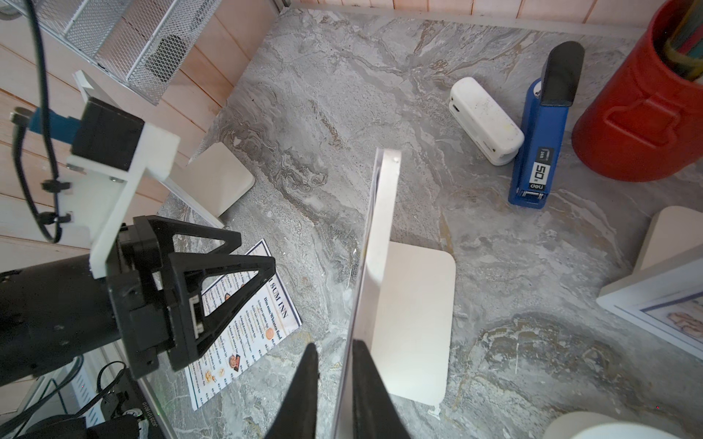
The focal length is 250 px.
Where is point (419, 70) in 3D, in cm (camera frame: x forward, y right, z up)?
(37.0, 12.4, 20.5)

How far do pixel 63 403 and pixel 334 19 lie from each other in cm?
80.3

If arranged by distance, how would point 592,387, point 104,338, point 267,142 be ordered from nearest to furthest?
1. point 104,338
2. point 592,387
3. point 267,142

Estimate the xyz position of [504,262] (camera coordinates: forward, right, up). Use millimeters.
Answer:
(264, 180, -47)

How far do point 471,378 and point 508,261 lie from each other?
0.390ft

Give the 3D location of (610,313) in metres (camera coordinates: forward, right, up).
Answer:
(0.223, 0.249, -0.082)

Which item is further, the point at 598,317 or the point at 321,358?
the point at 321,358

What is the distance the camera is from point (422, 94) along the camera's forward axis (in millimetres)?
357

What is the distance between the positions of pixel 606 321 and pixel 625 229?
3.31 inches

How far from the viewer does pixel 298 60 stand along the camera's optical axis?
48.1cm

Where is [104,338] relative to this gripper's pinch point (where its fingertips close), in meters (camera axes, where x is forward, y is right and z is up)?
(0.049, -0.138, -0.016)

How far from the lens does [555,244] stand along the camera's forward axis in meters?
0.252

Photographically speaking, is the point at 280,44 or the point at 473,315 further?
the point at 280,44

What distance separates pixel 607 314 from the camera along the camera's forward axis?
0.223 m

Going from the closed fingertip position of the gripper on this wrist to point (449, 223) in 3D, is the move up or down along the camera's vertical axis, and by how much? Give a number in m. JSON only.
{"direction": "up", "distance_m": 0.043}

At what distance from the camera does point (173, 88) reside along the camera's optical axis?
491 mm

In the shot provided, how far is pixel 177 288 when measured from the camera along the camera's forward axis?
0.469ft

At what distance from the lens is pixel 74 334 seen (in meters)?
0.133

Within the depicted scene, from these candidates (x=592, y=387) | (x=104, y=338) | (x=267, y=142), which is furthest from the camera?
(x=267, y=142)

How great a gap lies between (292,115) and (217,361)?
1.291ft

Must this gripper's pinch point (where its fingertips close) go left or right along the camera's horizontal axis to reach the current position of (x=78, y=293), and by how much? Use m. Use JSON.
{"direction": "left", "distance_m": 0.142}

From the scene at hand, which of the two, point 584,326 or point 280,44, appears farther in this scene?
point 280,44

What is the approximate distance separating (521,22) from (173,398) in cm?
71.8

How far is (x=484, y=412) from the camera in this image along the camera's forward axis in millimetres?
237

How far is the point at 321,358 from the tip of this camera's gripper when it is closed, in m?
0.245

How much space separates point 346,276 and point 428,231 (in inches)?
4.66

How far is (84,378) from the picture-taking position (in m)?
0.463
